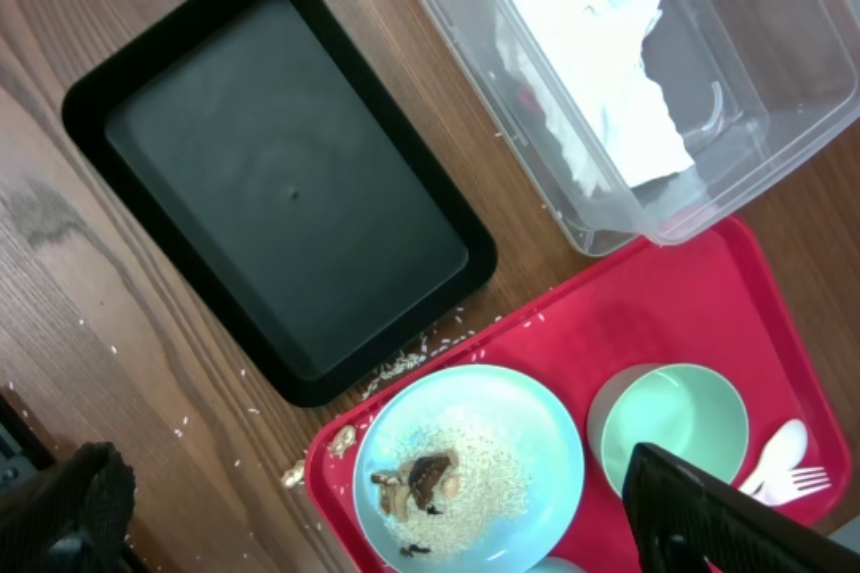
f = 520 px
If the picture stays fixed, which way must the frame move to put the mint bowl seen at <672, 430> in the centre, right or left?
right
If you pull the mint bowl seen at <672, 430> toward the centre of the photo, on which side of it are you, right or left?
left
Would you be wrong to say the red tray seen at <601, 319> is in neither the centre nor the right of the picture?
yes
